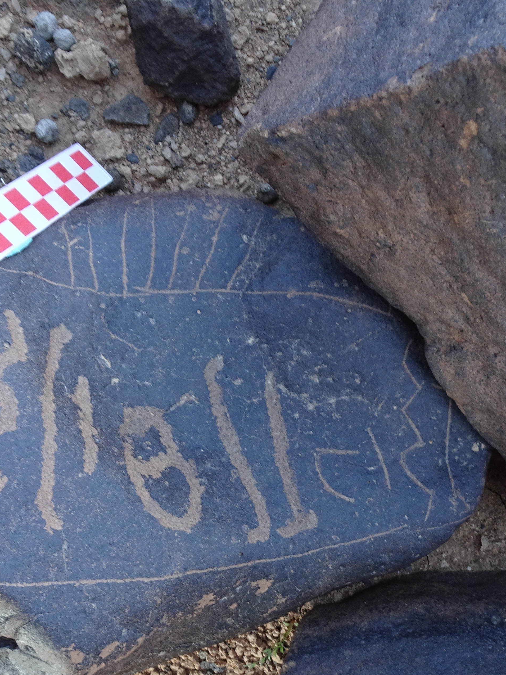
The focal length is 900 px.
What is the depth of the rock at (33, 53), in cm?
48.6
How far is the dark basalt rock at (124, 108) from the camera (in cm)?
50.1
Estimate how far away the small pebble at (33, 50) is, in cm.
48.6
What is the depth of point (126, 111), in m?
0.495
